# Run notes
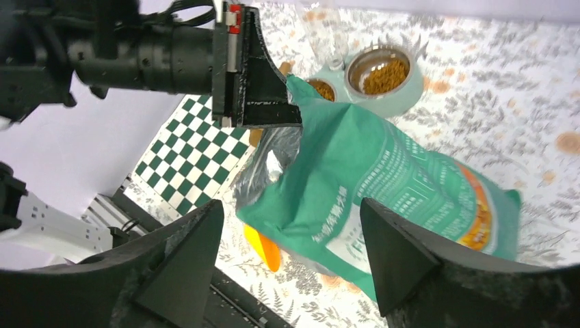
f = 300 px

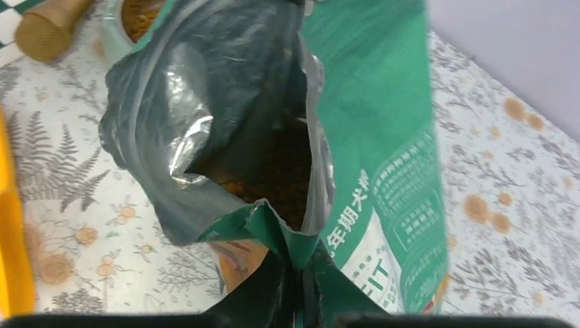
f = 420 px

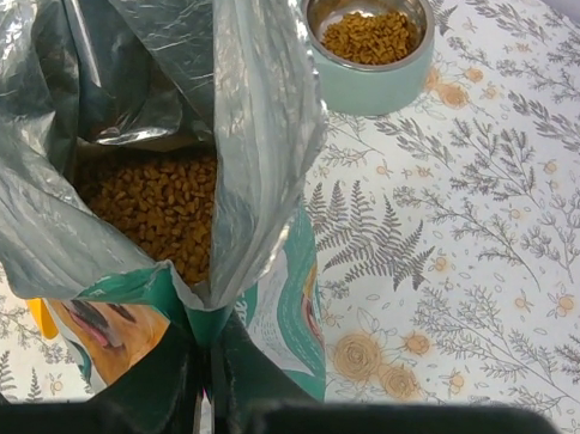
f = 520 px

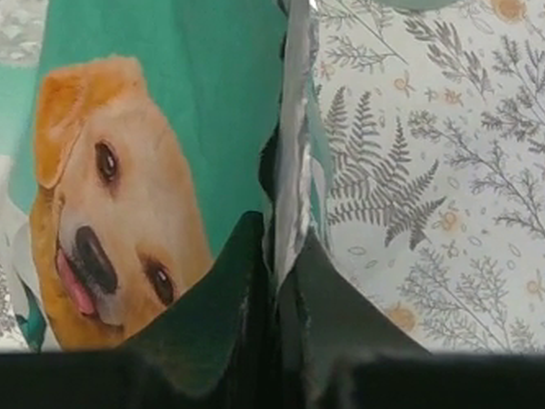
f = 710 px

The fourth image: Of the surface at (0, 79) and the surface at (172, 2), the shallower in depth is the surface at (172, 2).
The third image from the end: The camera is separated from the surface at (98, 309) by 38 cm.
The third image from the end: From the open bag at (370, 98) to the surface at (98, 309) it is 34 cm.
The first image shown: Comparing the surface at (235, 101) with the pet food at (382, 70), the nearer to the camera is the surface at (235, 101).
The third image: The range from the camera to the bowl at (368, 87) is 54 cm.
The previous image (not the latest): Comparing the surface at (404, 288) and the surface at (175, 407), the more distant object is the surface at (404, 288).
